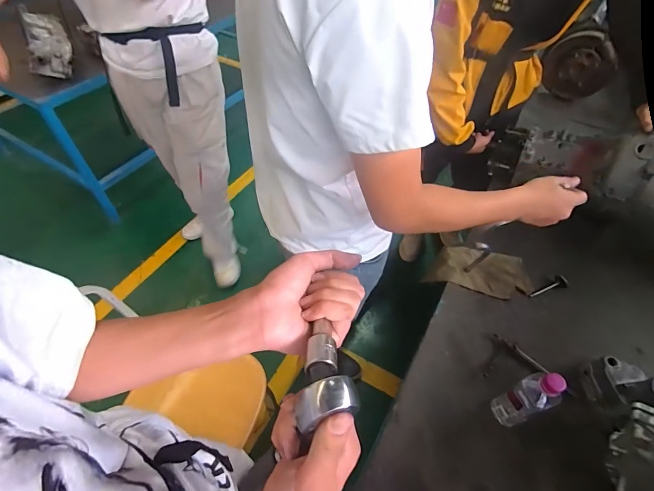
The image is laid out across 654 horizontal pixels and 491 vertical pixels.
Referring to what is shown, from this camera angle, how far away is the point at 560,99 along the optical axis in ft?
5.037

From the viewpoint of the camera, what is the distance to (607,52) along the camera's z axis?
4.362ft

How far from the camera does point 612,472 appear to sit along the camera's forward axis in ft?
2.080

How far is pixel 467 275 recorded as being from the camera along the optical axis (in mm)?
946

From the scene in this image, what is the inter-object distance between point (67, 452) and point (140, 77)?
118.6 centimetres

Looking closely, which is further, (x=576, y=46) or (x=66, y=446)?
(x=576, y=46)

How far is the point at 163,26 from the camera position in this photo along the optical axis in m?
1.050

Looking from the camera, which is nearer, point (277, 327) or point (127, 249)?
point (277, 327)

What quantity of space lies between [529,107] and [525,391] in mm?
1351

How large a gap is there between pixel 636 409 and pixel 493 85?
3.233ft

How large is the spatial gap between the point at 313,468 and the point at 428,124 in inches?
14.14

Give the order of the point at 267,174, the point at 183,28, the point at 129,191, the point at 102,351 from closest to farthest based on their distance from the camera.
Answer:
the point at 102,351 < the point at 267,174 < the point at 183,28 < the point at 129,191

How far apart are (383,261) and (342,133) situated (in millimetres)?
411

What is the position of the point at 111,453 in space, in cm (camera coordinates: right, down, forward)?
(-21.1, 20.3, 34.6)

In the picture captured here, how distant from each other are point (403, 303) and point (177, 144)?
1180mm

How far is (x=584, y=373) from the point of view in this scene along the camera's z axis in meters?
0.784

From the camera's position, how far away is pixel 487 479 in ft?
2.206

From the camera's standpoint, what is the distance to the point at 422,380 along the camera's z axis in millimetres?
785

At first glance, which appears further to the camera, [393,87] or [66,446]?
[393,87]

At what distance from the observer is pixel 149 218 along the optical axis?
2.309 meters

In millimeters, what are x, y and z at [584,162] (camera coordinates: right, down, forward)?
(701, -225, 965)

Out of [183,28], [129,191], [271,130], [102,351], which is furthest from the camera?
[129,191]

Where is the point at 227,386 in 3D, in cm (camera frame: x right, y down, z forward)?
(-34.1, 48.4, 121.1)
